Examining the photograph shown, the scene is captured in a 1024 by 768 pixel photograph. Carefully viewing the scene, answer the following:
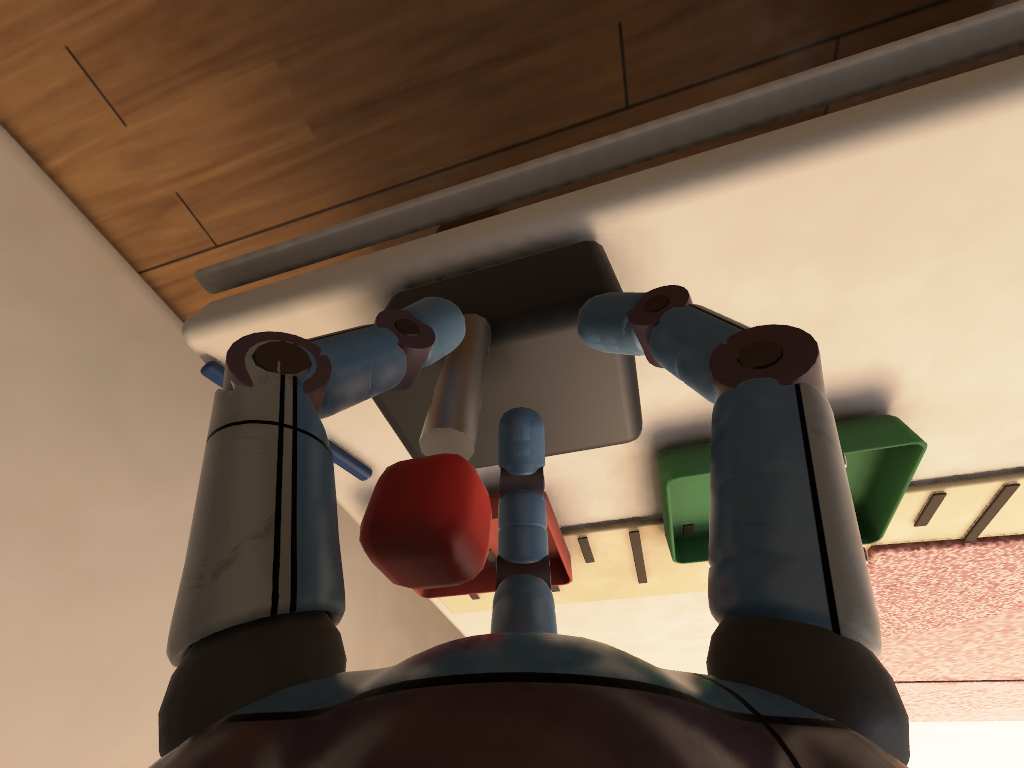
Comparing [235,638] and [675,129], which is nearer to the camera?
[235,638]

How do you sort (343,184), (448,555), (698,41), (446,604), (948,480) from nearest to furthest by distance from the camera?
(448,555)
(948,480)
(446,604)
(698,41)
(343,184)

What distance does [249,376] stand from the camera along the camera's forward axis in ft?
0.222

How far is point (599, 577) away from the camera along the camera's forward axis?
441 millimetres

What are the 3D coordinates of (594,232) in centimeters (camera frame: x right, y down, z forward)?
(4.5, -8.3, 21.2)

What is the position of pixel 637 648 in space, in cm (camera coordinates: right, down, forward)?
(19.4, 40.8, 59.6)

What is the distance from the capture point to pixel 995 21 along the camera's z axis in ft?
0.629

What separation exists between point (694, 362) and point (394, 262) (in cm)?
19.9

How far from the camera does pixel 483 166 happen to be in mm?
831

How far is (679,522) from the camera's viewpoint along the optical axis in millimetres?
367

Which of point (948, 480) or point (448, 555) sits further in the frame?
point (948, 480)

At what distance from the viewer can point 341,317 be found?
0.250 m

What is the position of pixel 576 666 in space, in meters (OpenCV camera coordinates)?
(0.005, 0.022, 0.030)

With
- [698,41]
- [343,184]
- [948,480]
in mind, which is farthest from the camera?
[343,184]

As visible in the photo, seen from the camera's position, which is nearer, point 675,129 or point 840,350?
point 675,129

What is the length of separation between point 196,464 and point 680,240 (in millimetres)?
1298

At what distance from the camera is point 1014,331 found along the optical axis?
0.241 m

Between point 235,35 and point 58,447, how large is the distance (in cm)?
88.2

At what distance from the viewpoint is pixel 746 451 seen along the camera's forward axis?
6.0cm

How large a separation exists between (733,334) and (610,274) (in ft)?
0.331

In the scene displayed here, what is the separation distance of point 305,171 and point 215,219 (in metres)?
0.272

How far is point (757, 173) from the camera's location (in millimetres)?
194

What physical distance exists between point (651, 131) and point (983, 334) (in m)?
0.246
